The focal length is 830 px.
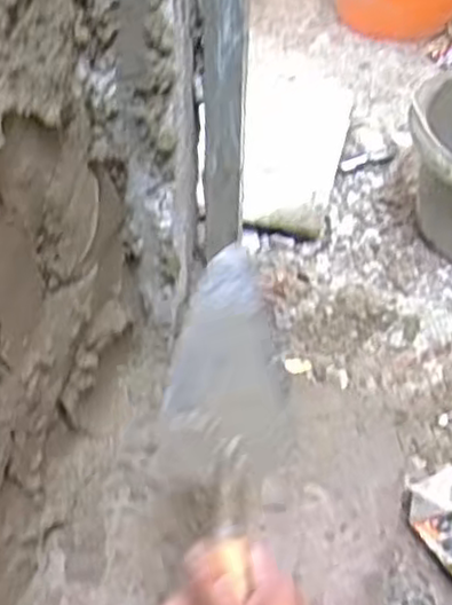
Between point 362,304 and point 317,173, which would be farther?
point 317,173

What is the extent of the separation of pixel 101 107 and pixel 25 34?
0.153m

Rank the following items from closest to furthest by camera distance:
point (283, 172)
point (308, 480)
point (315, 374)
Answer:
point (308, 480)
point (315, 374)
point (283, 172)

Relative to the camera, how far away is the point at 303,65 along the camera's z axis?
131.7 centimetres

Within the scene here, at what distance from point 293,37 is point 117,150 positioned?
0.726 metres

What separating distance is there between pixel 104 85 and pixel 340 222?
0.480 metres

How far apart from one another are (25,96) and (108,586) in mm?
422

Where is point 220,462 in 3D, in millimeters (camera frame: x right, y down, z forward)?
(-4, 108, 557)

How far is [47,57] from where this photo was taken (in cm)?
55.2

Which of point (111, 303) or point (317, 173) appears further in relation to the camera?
point (317, 173)

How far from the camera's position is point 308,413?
2.706 ft

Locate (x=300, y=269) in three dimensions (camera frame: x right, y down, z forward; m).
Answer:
(0.088, -0.038, 0.991)

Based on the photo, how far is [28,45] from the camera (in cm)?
53.7

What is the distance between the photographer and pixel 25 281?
1.969ft

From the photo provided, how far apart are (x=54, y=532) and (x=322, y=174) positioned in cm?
57.2

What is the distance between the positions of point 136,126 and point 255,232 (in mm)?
345

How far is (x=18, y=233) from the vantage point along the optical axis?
568 millimetres

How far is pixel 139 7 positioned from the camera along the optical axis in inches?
24.79

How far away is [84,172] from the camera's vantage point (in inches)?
25.27

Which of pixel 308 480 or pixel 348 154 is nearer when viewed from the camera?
pixel 308 480

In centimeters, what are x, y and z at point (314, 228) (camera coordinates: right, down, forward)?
(10.7, -9.0, 101.8)

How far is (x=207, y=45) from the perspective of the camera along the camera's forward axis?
0.736 m

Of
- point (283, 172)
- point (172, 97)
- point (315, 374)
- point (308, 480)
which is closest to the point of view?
point (172, 97)
